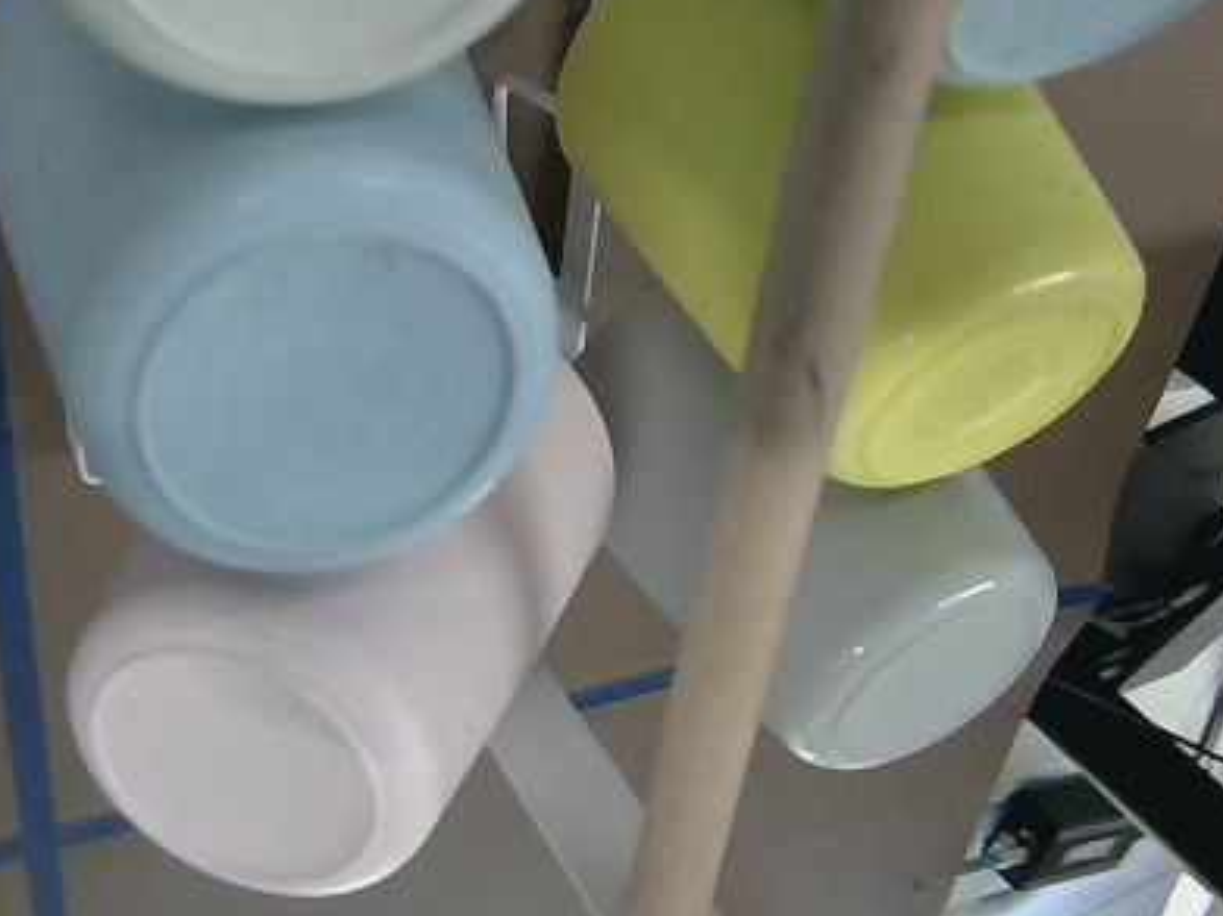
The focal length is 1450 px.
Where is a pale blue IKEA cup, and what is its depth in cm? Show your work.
Position in the image: (292, 304)
Edge pixels: (36, 319), (499, 148)
Size in pixels = √((499 - 36)² + (319 - 148)²) = 494 px
True size ≈ 5.7 cm
Depth = focal length × true size / size in pixels = 1450 × 5.7 / 494 = 16.7 cm
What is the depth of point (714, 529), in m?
0.198
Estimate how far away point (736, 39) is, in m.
0.222
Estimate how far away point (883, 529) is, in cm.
24.2
